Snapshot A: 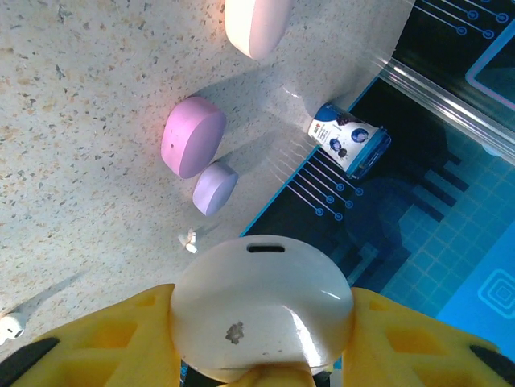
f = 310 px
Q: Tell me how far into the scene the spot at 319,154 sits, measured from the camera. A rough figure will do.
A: Its depth is about 74 cm.
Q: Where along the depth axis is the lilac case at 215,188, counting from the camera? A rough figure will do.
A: 30 cm.
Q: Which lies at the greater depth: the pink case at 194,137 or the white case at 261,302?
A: It would be the pink case.
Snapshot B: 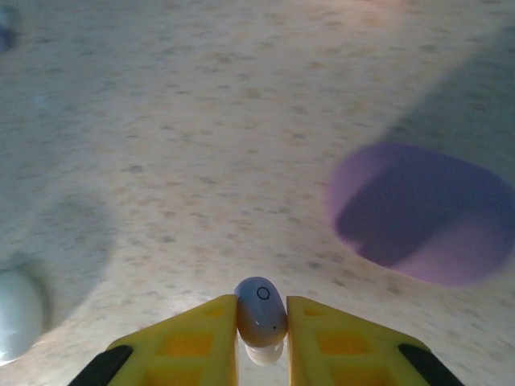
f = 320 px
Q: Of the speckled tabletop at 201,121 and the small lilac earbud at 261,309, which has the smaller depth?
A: Going with the small lilac earbud.
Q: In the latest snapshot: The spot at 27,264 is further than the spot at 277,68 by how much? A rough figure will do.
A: My estimate is 5 cm.
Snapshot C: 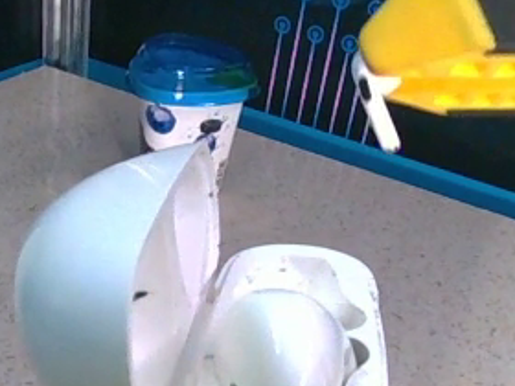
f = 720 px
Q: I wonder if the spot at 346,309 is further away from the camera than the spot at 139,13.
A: no
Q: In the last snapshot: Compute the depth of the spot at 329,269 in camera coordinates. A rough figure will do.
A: About 9 cm.
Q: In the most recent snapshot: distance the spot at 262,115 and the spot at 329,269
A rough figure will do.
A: Close to 69 cm.
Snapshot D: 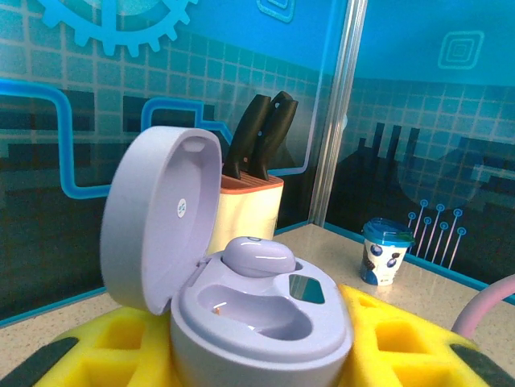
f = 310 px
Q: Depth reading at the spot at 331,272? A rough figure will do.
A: 63 cm, roughly.
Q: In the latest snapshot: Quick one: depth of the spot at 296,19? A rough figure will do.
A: It's roughly 68 cm from the lens.
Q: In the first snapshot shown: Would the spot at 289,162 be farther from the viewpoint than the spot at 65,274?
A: yes
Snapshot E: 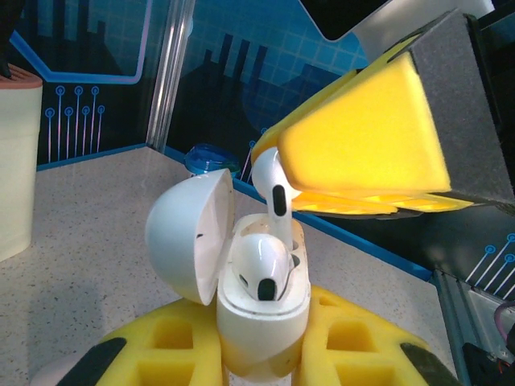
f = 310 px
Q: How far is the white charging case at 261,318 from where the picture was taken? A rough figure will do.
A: The white charging case at 261,318 sits about 6 cm away.
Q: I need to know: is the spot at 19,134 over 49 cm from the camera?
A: no
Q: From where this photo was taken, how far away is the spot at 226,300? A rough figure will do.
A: About 6 cm.
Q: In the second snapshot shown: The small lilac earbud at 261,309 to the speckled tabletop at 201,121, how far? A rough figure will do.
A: Straight line: 9 cm.
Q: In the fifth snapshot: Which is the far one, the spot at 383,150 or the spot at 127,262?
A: The spot at 127,262 is deeper.
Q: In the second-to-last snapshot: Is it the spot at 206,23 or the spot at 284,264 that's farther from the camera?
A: I think the spot at 206,23.
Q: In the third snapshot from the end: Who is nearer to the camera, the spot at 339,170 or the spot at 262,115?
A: The spot at 339,170 is the nearer one.
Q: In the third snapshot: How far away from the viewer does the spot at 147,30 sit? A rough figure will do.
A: It's about 80 cm away.
